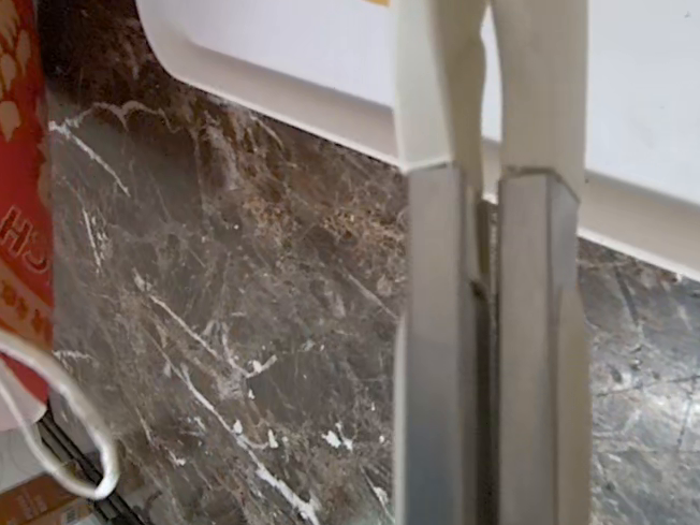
closer to camera: the spot at pixel 58,201 or the spot at pixel 98,139?
spot at pixel 98,139
closer to camera: the spot at pixel 505,331 or the spot at pixel 630,169?
spot at pixel 505,331
closer to camera: the spot at pixel 237,48 or the spot at pixel 428,493?
spot at pixel 428,493
What depth does the camera see the spot at pixel 516,241 at in centimeters? Just the number.
7.8
What's the as-the-crow-flies distance from the spot at pixel 58,201 to the spot at pixel 516,241 in centimeters? Just the number.
54.9
